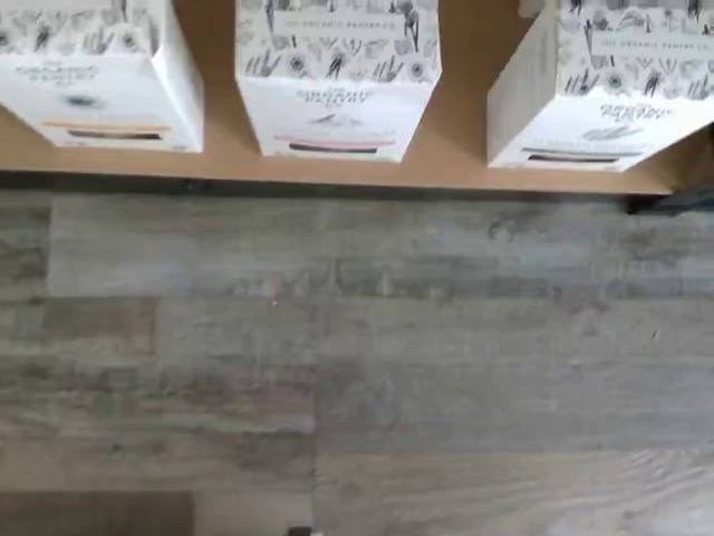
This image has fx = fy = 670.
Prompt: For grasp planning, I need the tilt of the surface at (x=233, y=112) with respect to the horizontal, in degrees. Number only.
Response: 0

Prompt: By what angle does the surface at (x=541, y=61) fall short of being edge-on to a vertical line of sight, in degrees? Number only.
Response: 1

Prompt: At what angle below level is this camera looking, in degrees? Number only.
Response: 84

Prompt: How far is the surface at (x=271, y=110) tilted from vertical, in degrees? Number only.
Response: 0

